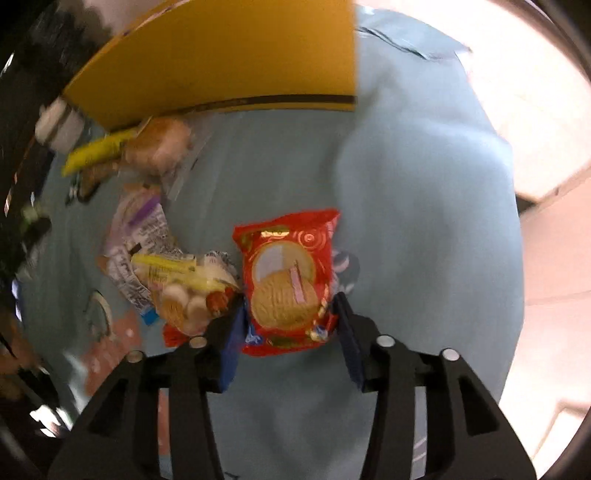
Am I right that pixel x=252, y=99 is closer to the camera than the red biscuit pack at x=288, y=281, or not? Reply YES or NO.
NO
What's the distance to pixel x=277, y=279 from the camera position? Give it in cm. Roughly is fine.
10 centimetres from the camera.
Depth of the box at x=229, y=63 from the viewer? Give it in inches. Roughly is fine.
About 5 inches.
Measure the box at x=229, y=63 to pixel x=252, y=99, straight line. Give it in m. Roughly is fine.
My estimate is 0.04 metres.
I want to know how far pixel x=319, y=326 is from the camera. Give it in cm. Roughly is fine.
The camera is 10 centimetres from pixel x=319, y=326.
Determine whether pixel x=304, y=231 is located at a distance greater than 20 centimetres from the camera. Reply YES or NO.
NO
